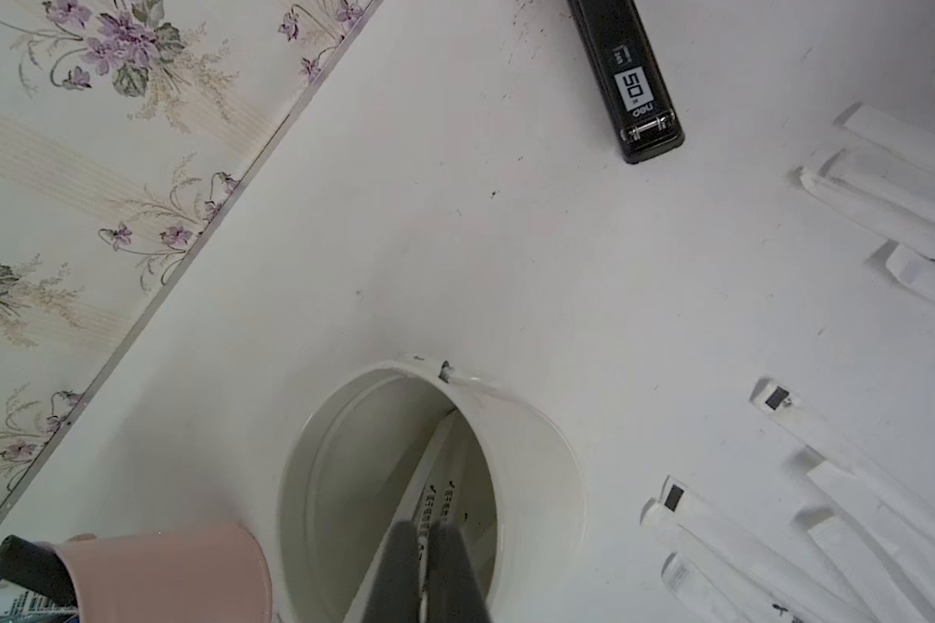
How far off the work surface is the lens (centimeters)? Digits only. 28.3
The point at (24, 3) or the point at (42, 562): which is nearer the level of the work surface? point at (42, 562)
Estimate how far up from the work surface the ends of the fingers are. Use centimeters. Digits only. 18.8
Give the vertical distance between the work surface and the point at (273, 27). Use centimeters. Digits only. 3.6
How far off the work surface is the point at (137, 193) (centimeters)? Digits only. 4.7
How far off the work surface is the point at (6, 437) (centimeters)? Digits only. 1.7
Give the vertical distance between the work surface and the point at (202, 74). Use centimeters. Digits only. 5.9
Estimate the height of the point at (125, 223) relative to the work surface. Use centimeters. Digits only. 4.1
